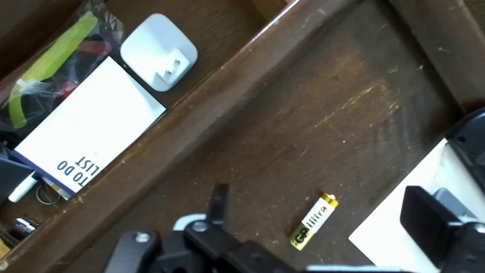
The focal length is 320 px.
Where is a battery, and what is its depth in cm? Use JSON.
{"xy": [323, 209], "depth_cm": 25.6}
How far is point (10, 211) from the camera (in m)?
0.324
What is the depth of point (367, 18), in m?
0.249
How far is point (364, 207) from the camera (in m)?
0.273
